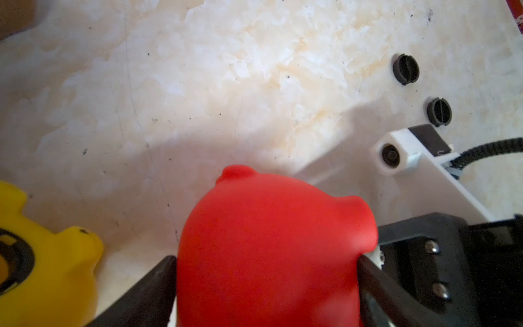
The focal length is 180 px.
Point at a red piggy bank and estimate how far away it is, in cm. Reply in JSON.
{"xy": [274, 240], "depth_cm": 7.4}
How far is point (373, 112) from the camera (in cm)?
21.5
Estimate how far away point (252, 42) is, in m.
0.18
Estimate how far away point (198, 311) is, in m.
0.07
